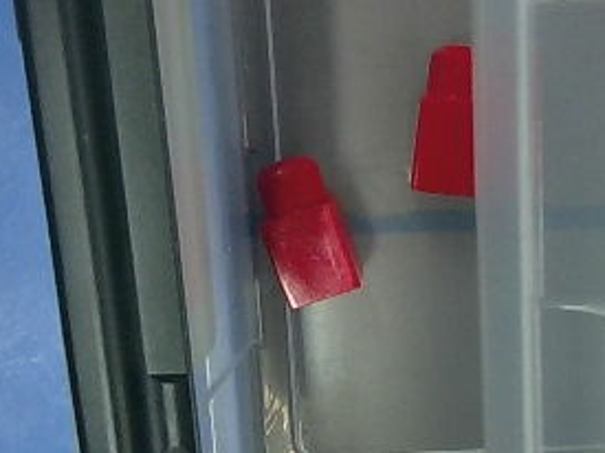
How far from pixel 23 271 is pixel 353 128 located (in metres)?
0.15

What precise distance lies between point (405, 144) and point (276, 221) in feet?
0.22

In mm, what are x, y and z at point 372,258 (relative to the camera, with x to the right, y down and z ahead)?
(30, 14, 437)

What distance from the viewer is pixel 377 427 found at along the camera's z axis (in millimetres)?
447

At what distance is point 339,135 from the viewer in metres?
0.43

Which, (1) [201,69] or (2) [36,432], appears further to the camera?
(2) [36,432]

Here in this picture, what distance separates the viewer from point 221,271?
388 millimetres

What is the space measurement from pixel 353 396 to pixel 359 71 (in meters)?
0.14

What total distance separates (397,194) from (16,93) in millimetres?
162

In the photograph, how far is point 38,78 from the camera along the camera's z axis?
26.2cm

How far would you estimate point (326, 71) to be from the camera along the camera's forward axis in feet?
1.40

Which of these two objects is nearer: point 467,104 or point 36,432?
point 467,104

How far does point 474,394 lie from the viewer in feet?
1.46

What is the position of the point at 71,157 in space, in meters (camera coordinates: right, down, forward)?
(-0.058, -0.017, 0.264)

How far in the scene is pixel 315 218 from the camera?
402 millimetres

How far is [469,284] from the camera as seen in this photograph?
43.7 cm

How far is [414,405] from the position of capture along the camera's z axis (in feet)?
1.46

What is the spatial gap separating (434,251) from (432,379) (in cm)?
5.7

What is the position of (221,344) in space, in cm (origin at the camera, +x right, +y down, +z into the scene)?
(-3.0, 4.4, 38.4)

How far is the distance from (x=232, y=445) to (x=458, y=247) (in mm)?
127
